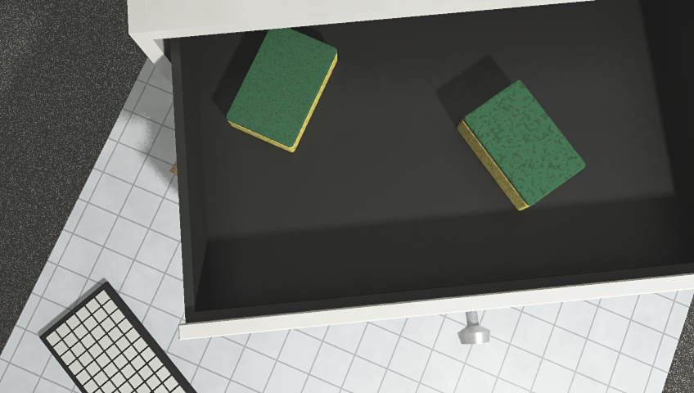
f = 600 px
Operator: Say whether the sponge @ (520, 145) sits closer to the lens than the spot at (129, 129) does.
[A] No
[B] Yes
Robot: [B]
Operator: What depth does the camera see the spot at (83, 116) at?
[A] 1671 mm
[B] 794 mm
Robot: [A]
Operator: the depth at the spot at (41, 252)?
[A] 1612 mm
[B] 2599 mm
Robot: [A]
Operator: between the spot at (392, 283) and the spot at (691, 381) which is further from camera
[A] the spot at (691, 381)
[B] the spot at (392, 283)
Robot: [A]
